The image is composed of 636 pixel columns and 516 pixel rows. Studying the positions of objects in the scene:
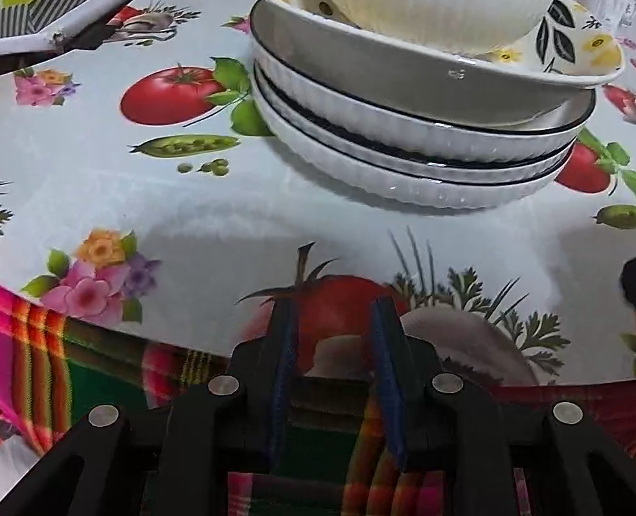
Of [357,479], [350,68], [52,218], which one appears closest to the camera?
[350,68]

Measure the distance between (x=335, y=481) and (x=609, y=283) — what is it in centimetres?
14.8

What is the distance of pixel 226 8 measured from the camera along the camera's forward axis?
0.305m

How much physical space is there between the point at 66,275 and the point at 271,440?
0.118m

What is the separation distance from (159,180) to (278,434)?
0.138 meters

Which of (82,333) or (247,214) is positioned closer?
(82,333)

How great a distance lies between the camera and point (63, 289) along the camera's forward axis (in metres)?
0.135

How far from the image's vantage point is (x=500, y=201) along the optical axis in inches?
5.99

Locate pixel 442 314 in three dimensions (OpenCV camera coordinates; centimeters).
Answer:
(4.6, 2.2, 14.1)

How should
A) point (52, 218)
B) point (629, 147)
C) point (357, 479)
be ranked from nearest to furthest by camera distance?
point (357, 479), point (52, 218), point (629, 147)

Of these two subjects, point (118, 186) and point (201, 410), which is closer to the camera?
point (201, 410)

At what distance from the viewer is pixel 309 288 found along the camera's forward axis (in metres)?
0.146

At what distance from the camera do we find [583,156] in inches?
8.14

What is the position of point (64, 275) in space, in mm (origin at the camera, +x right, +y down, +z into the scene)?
(-103, 10, 139)

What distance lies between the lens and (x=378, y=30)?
5.51 inches

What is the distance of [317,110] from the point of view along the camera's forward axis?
0.447 feet

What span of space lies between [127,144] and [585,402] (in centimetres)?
24.2

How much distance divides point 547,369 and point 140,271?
6.27 inches

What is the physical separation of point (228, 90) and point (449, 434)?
0.219m

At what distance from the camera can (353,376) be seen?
12.7cm

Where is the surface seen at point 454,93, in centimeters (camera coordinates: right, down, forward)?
(4.1, -4.8, 10.6)

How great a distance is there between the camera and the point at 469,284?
14.9 cm

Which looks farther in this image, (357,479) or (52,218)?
(52,218)
